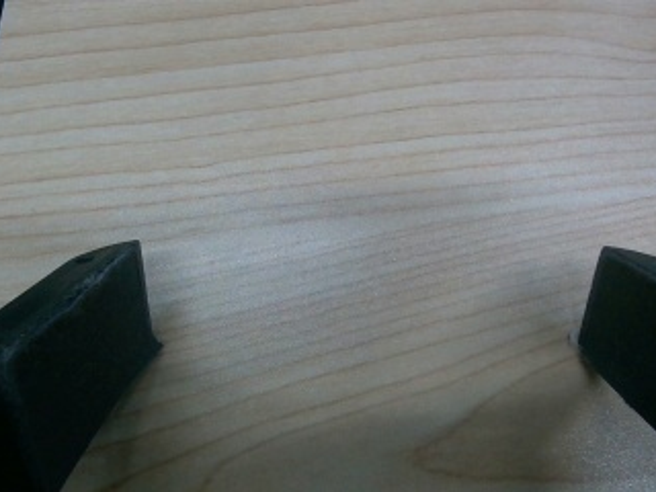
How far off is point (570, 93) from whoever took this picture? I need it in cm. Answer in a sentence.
I'd estimate 12.7 cm.

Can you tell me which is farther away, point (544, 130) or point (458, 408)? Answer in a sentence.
My answer is point (544, 130).

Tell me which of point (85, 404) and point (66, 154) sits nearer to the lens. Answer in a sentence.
Point (85, 404) is in front.

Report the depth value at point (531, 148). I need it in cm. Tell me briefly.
Estimated at 11.9 cm.

